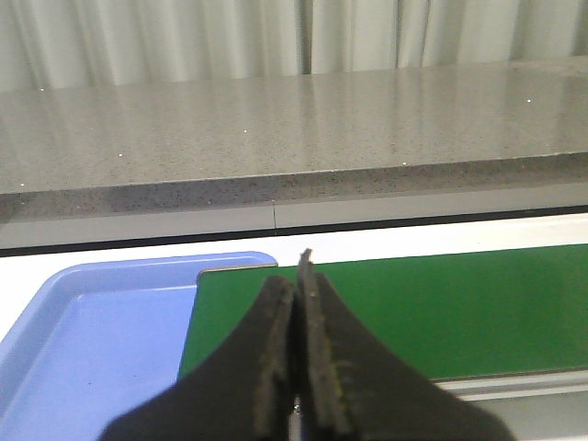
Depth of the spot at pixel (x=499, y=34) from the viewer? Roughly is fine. 1.18 m.
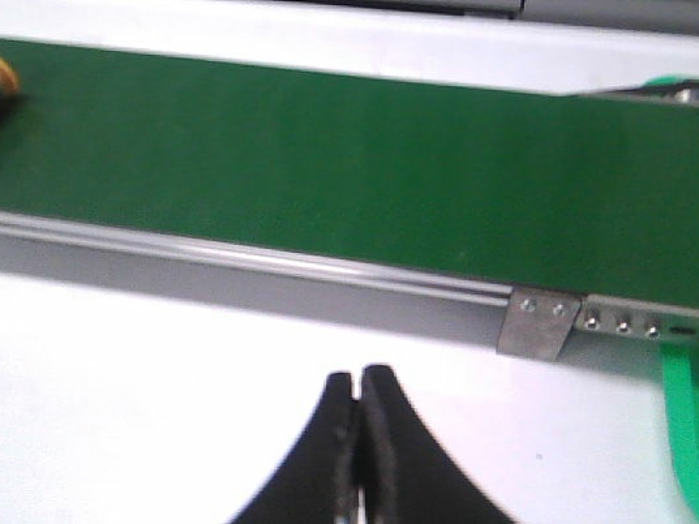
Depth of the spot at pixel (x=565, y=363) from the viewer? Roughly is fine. 0.37 m.
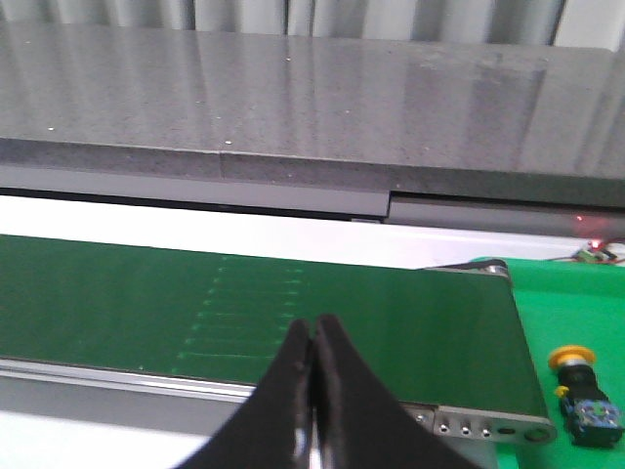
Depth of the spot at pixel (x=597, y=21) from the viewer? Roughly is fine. 1.01 m.
